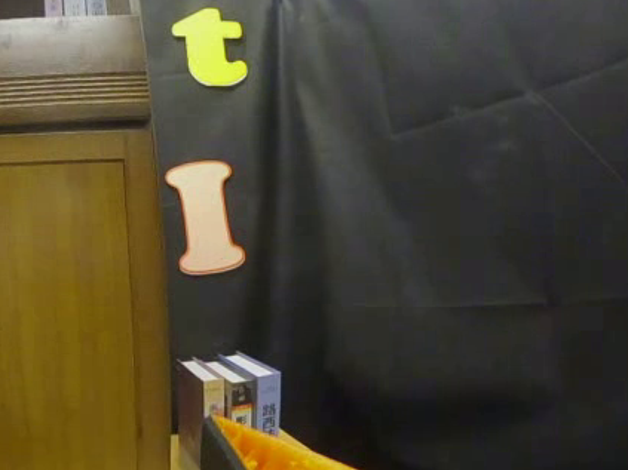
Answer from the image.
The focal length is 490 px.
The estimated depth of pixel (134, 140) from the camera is 0.455 m.
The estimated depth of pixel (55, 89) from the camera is 0.419 m.
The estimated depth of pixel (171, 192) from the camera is 1.158 m.
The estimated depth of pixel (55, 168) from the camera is 0.414 m.
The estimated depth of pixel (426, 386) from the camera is 0.852 m.
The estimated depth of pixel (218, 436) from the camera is 0.143 m.
